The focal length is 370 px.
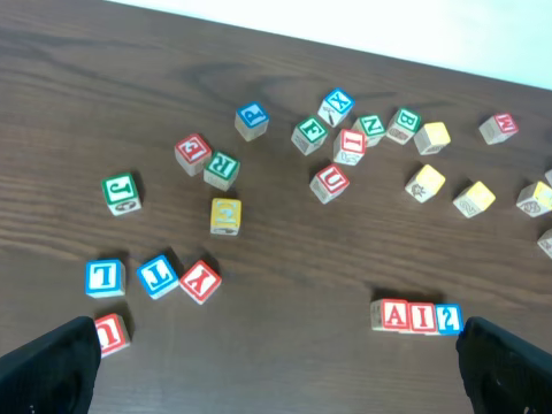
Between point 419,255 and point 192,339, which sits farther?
point 419,255

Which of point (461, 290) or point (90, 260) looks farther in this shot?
point (461, 290)

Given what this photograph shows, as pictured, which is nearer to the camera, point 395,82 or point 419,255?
point 419,255

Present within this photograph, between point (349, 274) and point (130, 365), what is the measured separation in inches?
9.57

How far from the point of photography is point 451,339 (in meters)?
0.417

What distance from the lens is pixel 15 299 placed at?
1.162ft

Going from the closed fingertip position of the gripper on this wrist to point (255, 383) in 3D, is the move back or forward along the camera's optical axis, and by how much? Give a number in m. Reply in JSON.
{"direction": "forward", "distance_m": 0.271}

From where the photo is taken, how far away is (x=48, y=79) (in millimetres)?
443

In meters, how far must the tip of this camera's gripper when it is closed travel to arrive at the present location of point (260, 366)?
0.305

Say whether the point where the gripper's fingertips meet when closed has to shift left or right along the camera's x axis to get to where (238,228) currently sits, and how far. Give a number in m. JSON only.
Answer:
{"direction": "left", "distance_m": 0.038}

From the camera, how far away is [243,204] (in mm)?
430

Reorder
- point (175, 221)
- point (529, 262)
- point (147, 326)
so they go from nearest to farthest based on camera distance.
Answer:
1. point (147, 326)
2. point (175, 221)
3. point (529, 262)

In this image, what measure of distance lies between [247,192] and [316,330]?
0.171 meters

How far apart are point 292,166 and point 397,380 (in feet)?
0.869

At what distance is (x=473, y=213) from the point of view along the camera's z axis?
466 mm

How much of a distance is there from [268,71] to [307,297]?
300mm

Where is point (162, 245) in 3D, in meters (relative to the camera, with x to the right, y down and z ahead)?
(-0.121, 0.041, 0.398)

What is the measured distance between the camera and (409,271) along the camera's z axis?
1.435ft

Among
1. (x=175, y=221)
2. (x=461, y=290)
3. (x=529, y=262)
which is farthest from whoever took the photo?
(x=529, y=262)

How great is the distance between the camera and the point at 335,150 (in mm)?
467

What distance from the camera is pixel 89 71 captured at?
0.457 metres

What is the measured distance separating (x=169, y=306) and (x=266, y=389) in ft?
0.414

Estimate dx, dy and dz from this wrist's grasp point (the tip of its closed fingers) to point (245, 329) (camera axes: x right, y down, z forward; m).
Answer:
(-0.030, 0.092, 0.287)

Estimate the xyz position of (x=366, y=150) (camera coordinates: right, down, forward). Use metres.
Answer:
(0.117, -0.074, 0.487)

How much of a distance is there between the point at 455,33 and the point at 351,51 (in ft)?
0.466

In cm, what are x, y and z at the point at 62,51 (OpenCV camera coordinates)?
(-26.6, -19.4, 46.0)

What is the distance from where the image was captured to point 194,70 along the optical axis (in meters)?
0.484
